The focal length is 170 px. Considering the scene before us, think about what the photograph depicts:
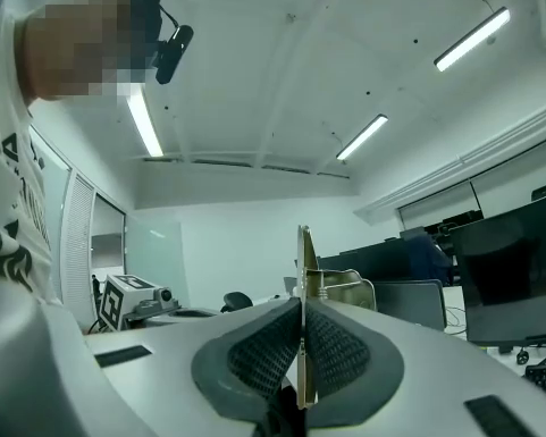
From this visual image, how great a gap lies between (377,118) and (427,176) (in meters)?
1.460

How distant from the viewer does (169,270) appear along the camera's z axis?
259.9 centimetres

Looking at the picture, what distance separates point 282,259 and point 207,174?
88.99 inches

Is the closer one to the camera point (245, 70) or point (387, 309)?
point (387, 309)

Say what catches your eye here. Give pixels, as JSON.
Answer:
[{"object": "plate", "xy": [307, 297]}]

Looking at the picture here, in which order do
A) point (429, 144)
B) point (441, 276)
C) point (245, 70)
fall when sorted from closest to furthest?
point (441, 276) → point (245, 70) → point (429, 144)

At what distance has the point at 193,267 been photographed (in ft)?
8.926

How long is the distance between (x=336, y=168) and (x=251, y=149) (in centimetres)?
236.9

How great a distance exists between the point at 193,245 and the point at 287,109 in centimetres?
275.0

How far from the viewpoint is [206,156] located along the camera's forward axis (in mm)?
3461

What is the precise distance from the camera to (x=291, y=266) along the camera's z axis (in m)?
3.098

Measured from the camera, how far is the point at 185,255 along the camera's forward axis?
9.021 feet

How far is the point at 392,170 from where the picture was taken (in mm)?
3171

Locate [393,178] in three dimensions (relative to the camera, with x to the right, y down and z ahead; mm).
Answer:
(2644, -889, 3174)

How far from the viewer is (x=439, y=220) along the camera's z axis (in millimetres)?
2527

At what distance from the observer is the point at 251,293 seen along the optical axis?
2777 millimetres

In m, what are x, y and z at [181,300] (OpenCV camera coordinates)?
(-1.479, 1.276, 2.490)

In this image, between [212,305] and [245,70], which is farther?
[212,305]
